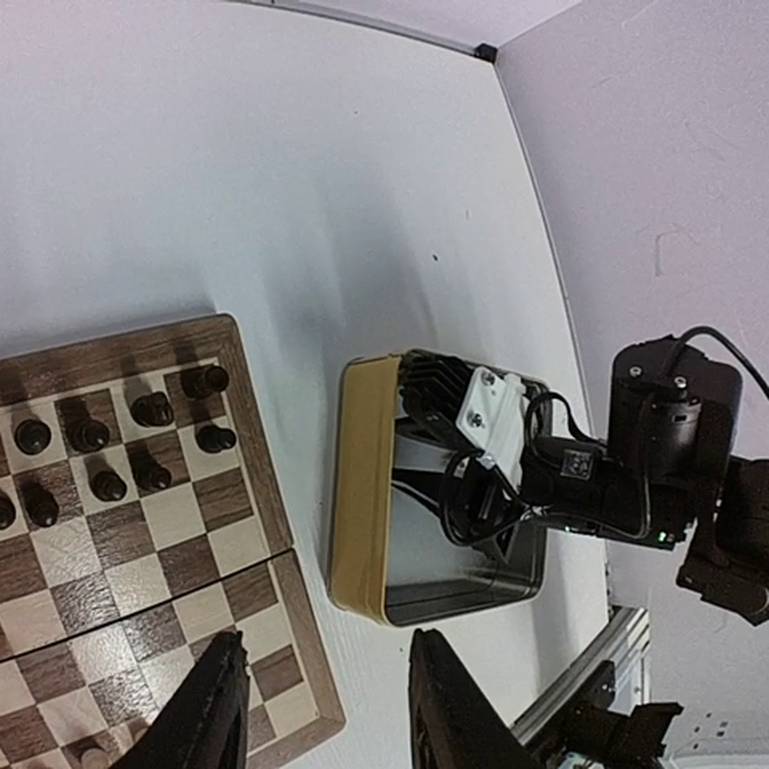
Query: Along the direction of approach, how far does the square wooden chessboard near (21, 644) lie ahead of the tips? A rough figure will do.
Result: approximately 0.08 metres
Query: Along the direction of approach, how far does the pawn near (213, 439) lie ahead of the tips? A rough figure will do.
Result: approximately 0.18 metres
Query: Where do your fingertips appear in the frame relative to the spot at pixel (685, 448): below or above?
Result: below
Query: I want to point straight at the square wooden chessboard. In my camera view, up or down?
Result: down
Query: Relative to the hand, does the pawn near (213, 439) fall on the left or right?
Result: left
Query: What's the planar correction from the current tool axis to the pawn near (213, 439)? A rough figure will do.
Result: left 0.06 metres and down 0.06 metres
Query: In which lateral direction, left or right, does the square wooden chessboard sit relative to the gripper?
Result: left
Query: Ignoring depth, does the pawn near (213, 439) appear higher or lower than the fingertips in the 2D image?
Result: higher
